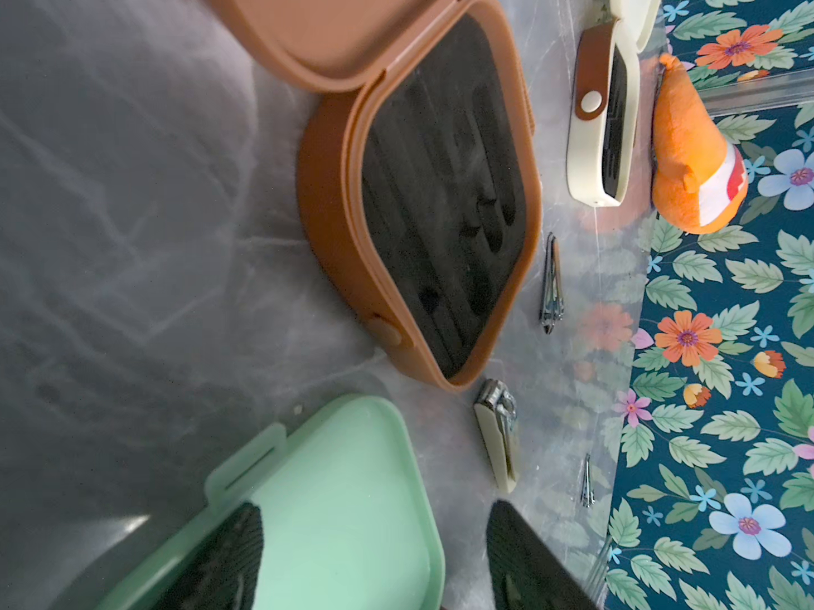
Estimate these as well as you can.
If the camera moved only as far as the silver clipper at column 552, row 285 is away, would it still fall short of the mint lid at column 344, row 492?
no
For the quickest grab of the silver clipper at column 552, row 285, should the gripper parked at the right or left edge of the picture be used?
right
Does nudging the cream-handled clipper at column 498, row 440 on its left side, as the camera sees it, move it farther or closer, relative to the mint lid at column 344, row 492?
farther
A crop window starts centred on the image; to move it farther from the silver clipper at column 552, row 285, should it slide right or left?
left
